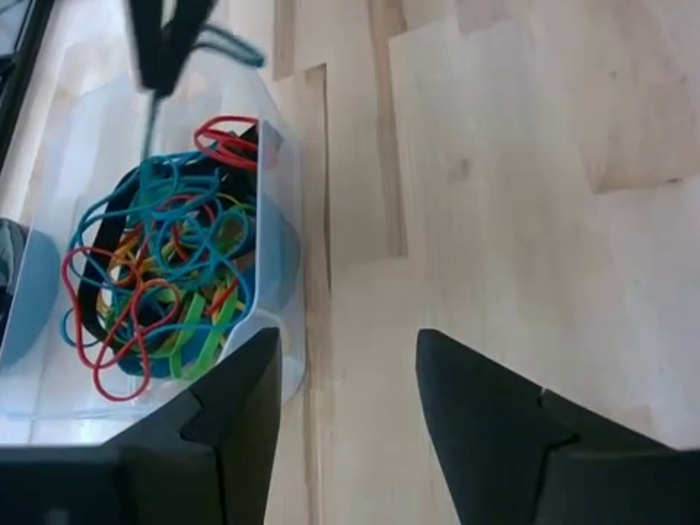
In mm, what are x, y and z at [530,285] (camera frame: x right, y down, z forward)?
(81, 10, 221)

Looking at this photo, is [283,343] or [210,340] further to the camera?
[283,343]

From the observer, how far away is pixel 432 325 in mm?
230

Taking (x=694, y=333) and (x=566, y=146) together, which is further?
(x=566, y=146)

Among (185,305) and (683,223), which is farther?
(185,305)

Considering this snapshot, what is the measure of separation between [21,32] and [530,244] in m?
0.59

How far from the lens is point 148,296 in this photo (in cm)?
25.2

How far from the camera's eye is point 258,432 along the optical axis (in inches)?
3.04

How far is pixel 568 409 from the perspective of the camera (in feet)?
0.23

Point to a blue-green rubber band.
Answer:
[231, 47]

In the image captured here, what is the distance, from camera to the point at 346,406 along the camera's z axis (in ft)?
0.76

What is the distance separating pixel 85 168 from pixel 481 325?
13.86 inches

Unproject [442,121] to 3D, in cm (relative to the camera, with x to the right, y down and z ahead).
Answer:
(5.1, -7.9, 27.0)

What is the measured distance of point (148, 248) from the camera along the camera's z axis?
10.30 inches

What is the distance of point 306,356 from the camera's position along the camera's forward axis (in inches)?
9.77

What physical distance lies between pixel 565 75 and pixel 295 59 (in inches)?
7.04

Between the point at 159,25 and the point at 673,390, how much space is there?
0.23 m

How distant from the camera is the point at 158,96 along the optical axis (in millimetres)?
165
